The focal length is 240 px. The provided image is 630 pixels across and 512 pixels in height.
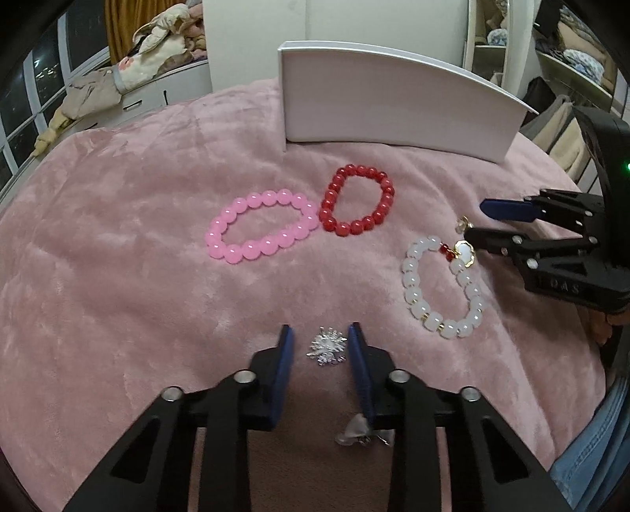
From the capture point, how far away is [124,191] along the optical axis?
0.178 metres

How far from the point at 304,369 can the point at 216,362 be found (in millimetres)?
45

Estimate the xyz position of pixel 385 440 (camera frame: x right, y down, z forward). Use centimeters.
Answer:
(3.2, 7.9, 9.0)

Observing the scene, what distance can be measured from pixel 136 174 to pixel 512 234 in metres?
0.346

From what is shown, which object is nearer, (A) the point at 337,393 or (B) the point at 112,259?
(A) the point at 337,393

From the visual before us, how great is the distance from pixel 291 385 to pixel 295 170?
0.543ft

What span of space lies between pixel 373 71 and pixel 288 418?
248mm

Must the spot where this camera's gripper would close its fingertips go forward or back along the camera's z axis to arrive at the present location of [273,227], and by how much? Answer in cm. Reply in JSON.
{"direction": "forward", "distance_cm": 3.3}

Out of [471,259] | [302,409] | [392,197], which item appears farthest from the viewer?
[392,197]

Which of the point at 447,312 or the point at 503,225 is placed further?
the point at 503,225

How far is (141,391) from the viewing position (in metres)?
0.093

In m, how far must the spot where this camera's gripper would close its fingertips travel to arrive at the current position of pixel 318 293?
0.023

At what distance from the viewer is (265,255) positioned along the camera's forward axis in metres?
0.149

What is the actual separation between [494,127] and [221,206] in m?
0.298

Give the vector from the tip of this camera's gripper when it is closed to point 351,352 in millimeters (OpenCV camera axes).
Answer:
(16, 3, -23)

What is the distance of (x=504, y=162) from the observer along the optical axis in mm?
235

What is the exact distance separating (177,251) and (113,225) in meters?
0.089

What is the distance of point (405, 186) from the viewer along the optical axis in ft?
0.607

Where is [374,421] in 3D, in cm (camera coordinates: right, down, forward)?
(1.8, 4.7, 6.5)

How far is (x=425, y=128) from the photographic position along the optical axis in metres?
0.199

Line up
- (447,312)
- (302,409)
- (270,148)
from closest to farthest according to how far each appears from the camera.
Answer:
(302,409) < (447,312) < (270,148)

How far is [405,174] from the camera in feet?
0.631

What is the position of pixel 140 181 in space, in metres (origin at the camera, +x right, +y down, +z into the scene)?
(-0.180, -0.092, 0.186)

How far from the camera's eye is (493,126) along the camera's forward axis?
18.1 centimetres

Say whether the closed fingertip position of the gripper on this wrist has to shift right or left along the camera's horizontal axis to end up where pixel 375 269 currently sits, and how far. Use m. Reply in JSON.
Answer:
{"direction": "right", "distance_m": 0.036}

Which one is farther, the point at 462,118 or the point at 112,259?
the point at 462,118

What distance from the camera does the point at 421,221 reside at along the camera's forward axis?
16.7 centimetres
